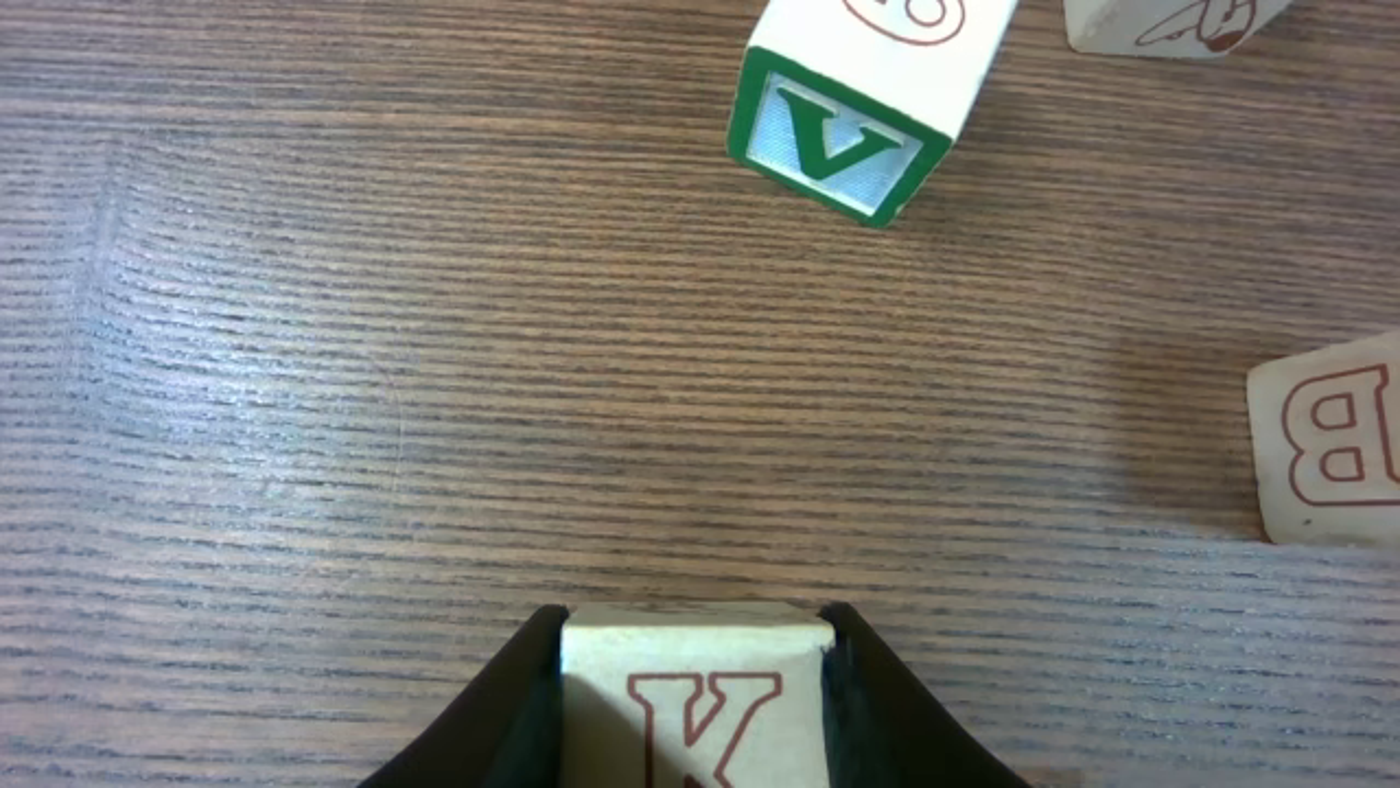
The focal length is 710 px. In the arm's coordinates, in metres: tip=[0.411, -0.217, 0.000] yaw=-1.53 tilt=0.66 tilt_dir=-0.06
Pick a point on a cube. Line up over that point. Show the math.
Cube: pixel (1324, 395)
Going straight down, the gripper lands at: (694, 646)
Offset right in the picture ≈ 0.093 m
Offset up in the picture ≈ 0.036 m
Picture right, in the arm's axes = (cos(yaw), sin(yaw)) = (cos(-1.53), sin(-1.53)) = (0.041, -0.999)
Picture up, in the arm's axes = (-sin(yaw), cos(yaw)) = (0.999, 0.041)
Move = offset right * picture right + offset up * picture up = 0.093 * (0.041, -0.999) + 0.036 * (0.999, 0.041) = (0.040, -0.091) m
Goal = tip + move = (0.411, -0.217) + (0.040, -0.091) = (0.451, -0.308) m
Distance to move = sqrt(0.040^2 + (-0.091)^2) = 0.099 m
Lined up already (within 0.02 m)? 0.099 >= 0.02, so no
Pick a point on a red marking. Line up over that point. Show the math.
Red marking: pixel (692, 729)
Going straight down, the gripper lands at: (694, 646)
Offset right in the picture ≈ -0.001 m
Offset up in the picture ≈ -0.006 m
Picture right, in the arm's axes = (cos(yaw), sin(yaw)) = (cos(-1.53), sin(-1.53)) = (0.041, -0.999)
Picture up, in the arm's axes = (-sin(yaw), cos(yaw)) = (0.999, 0.041)
Move = offset right * picture right + offset up * picture up = -0.001 * (0.041, -0.999) + (-0.006) * (0.999, 0.041) = (-0.006, 0.001) m
Goal = tip + move = (0.411, -0.217) + (-0.006, 0.001) = (0.405, -0.216) m
Distance to move = sqrt((-0.006)^2 + 0.001^2) = 0.006 m
Lined up already (within 0.02 m)? 0.006 < 0.02, so yes
